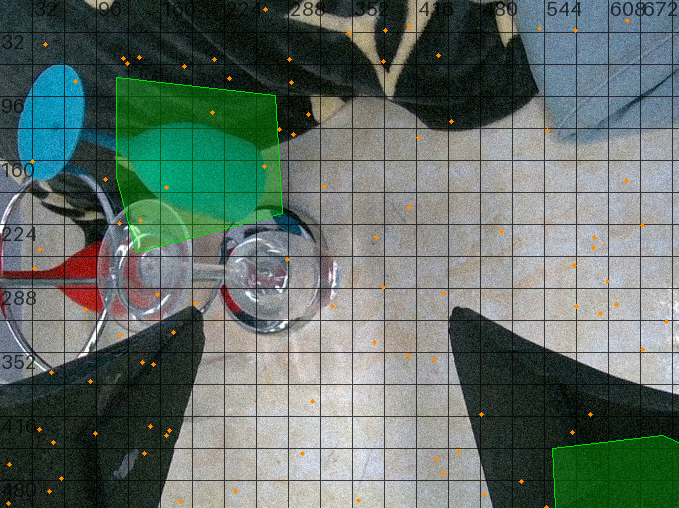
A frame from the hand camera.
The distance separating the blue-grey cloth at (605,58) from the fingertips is 28.6 cm.
